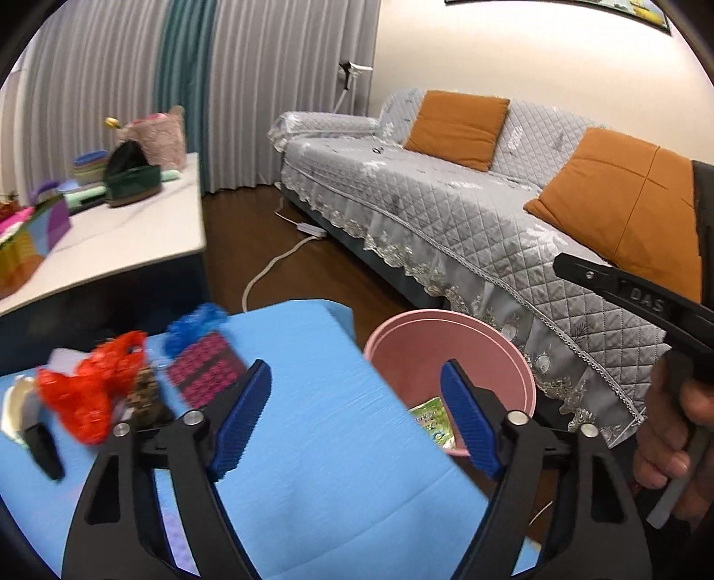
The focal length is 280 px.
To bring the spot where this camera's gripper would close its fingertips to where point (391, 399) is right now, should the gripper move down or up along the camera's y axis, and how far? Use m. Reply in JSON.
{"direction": "down", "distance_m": 0.072}

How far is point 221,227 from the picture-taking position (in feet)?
4.293

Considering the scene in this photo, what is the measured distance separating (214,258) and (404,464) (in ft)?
3.560

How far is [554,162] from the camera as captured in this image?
82.4cm

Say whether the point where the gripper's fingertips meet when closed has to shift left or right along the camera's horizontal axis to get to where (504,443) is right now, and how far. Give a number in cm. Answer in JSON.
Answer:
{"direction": "right", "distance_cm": 4.3}

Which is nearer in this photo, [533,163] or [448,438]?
[448,438]

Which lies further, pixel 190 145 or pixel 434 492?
pixel 190 145

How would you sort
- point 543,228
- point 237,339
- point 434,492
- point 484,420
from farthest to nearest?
point 543,228
point 237,339
point 434,492
point 484,420

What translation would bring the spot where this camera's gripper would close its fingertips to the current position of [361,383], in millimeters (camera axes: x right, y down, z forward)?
(4, 59, 137)

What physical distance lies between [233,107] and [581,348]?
2245mm

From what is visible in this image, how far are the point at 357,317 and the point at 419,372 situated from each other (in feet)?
1.228

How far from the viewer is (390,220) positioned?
0.787 metres

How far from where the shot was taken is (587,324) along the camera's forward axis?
361 millimetres

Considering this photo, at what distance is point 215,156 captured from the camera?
1655mm

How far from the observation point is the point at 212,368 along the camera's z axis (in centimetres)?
22.9

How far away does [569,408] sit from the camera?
1.337 feet

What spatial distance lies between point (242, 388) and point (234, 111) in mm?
2140

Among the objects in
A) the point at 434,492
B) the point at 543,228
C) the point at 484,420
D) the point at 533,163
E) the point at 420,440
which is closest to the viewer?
the point at 484,420

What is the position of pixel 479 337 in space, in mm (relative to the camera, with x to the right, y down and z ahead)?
(203, 76, 420)

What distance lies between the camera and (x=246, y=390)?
84 mm

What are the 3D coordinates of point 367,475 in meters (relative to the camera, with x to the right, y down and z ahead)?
(0.008, 0.151, 0.188)

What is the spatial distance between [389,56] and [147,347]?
239.2 centimetres

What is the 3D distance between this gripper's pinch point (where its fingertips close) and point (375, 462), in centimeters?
13.0

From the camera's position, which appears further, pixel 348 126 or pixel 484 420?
pixel 348 126

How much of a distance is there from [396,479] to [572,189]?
2.070ft

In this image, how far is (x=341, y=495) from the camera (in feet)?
0.563

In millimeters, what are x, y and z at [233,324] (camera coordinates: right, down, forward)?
(-153, 41, 314)
